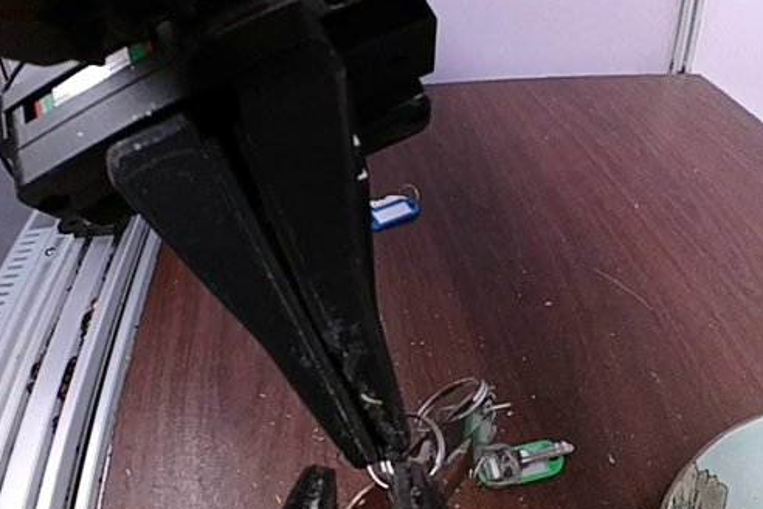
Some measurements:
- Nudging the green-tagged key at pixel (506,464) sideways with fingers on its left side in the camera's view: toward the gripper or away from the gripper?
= away from the gripper
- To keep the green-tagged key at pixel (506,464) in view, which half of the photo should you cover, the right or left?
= left
